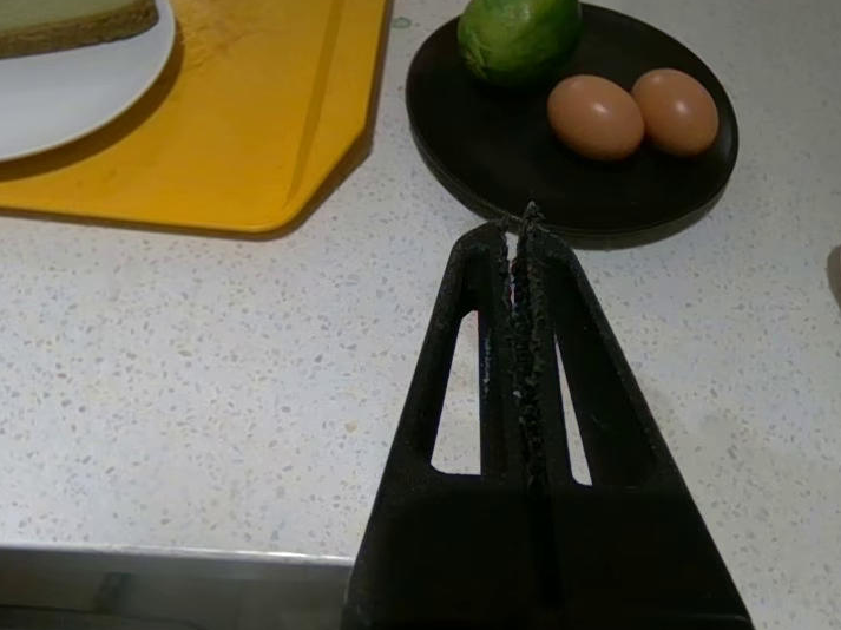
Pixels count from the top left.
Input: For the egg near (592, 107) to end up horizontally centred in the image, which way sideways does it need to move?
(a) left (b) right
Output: a
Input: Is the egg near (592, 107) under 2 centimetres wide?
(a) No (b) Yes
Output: a
